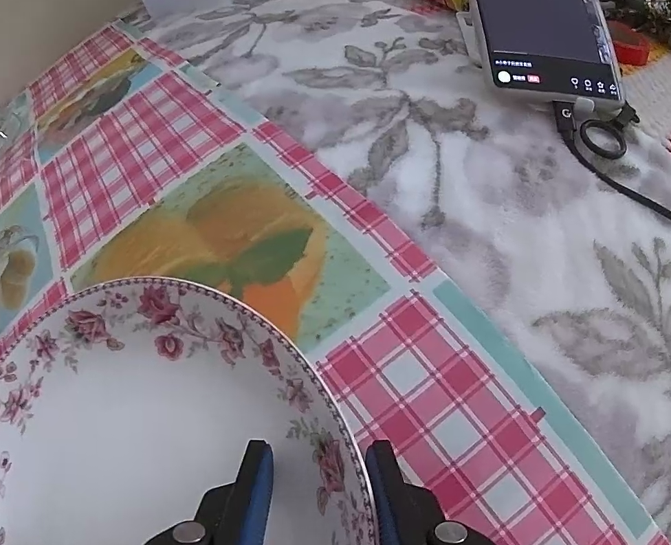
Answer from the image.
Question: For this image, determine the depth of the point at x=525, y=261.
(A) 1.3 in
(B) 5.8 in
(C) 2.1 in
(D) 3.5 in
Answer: (B) 5.8 in

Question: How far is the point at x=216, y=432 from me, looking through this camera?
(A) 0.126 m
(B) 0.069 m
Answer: (A) 0.126 m

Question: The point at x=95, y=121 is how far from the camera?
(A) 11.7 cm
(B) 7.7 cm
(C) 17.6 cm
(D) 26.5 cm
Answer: (D) 26.5 cm

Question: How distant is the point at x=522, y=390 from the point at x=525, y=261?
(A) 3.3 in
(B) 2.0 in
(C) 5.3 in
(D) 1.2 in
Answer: (B) 2.0 in

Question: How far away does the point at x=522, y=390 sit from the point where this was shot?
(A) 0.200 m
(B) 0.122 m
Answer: (B) 0.122 m

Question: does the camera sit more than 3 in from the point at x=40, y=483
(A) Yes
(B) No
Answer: (A) Yes

